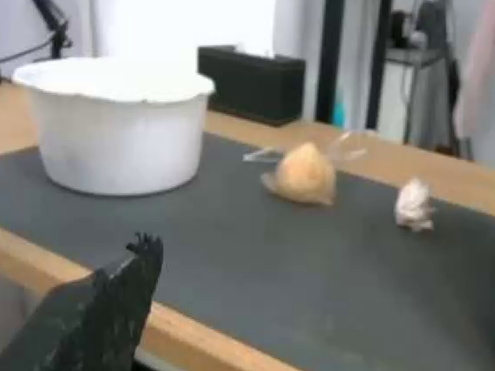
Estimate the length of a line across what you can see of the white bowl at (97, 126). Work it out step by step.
Real size ≈ 18.8 cm
Endpoints: (38, 134), (205, 113)
Size in the image = √((205 − 38)² + (134 − 113)²) = 168 px
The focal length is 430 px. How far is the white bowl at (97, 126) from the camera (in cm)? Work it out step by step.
Depth = focal length × real size / size in the image = 430 × 18.8 / 168 = 48.1 cm
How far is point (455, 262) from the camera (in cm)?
47.1
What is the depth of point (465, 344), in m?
0.35
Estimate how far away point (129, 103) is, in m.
0.45
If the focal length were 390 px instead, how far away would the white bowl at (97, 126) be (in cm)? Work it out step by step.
Depth = focal length × real size / size in the image = 390 × 18.8 / 168 = 43.6 cm
